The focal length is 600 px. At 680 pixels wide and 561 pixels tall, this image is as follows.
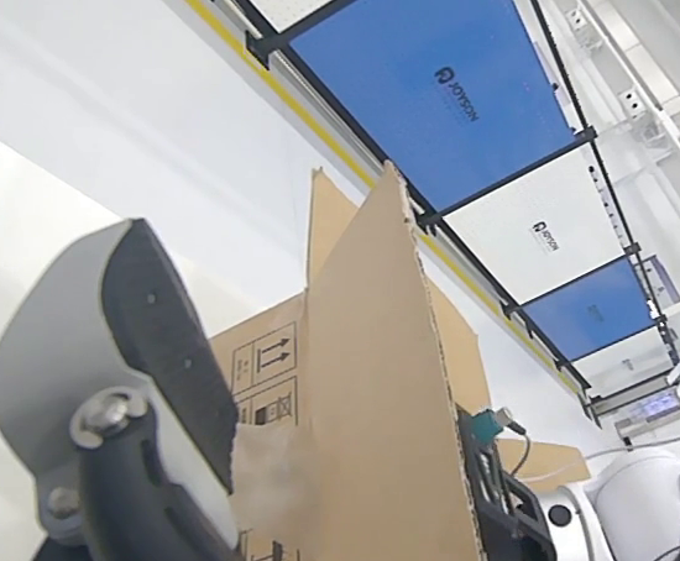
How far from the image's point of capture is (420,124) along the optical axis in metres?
2.90

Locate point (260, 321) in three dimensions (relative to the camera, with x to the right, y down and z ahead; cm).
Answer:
(-4.8, 2.5, 38.5)

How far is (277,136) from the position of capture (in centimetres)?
231.4

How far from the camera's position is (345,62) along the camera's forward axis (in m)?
2.58

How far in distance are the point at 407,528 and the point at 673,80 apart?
9868 mm

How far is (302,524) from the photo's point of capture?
26.3 cm

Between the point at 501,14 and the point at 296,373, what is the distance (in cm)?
251.5

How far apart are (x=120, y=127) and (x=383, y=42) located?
4.487ft

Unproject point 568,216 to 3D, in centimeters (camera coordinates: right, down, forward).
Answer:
(144.7, -40.3, 359.1)

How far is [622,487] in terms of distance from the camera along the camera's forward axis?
0.39 m

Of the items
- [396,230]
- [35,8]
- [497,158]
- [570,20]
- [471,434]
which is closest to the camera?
[396,230]

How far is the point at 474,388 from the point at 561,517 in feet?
0.74

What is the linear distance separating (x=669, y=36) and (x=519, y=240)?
22.554 feet

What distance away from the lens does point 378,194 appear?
296 mm

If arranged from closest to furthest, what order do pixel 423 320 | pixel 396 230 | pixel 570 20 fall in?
pixel 423 320 → pixel 396 230 → pixel 570 20

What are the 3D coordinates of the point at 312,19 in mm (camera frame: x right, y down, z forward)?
(-120, -1073, 2402)

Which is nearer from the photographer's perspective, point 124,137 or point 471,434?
point 471,434

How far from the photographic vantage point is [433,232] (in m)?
3.58

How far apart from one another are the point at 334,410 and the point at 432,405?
73mm

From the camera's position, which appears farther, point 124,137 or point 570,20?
point 570,20

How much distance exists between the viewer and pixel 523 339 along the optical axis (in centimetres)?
459.6

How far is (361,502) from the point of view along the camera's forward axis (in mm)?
235

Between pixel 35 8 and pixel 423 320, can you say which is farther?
pixel 35 8
